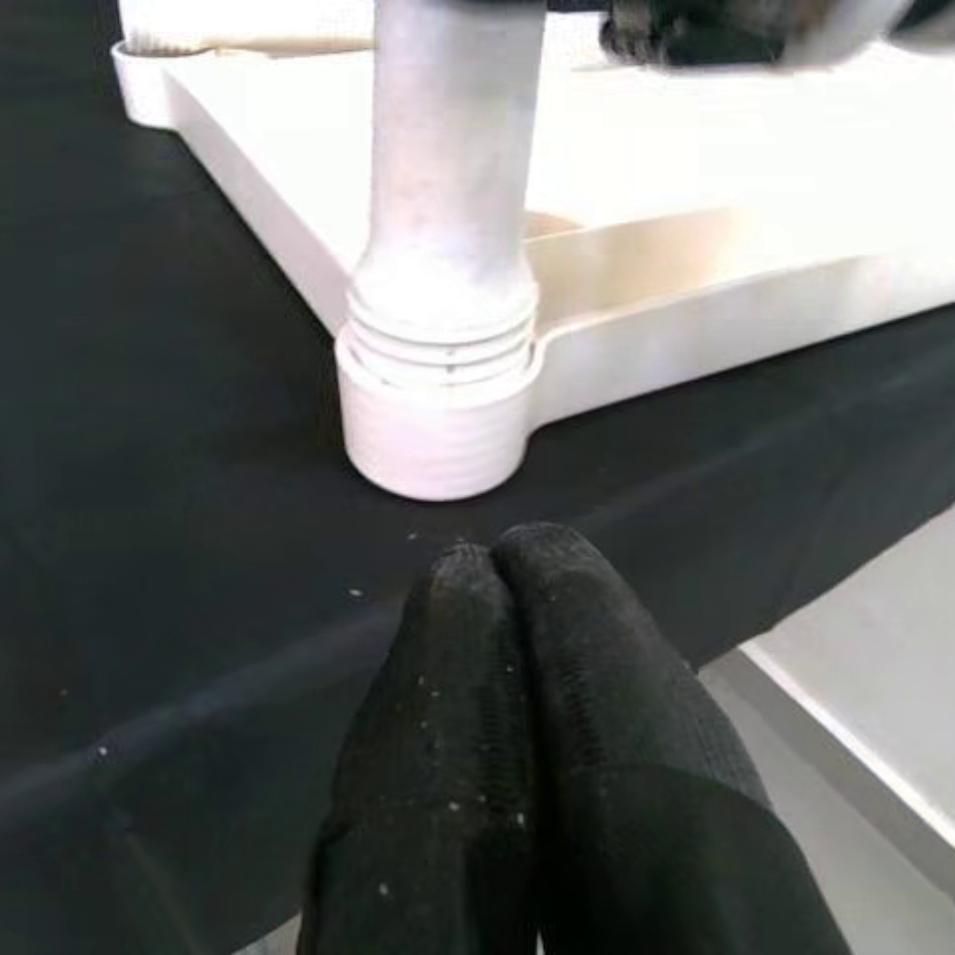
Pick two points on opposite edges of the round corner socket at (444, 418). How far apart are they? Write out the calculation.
True span ~ 5.4 cm
Edge pixels: (343, 406), (531, 429)
Span in pixels = sqrt((531 - 343)**2 + (429 - 406)**2) = 189 px
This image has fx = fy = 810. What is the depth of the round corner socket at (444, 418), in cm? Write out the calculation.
Distance from the camera = focal length * true span / span in pixels = 810 * 5.4 / 189 = 23.1 cm
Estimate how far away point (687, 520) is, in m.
0.258
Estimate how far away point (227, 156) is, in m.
0.341
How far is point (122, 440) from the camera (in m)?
0.246
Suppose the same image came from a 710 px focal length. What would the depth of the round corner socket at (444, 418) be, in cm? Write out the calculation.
Distance from the camera = focal length * true span / span in pixels = 710 * 5.4 / 189 = 20.3 cm
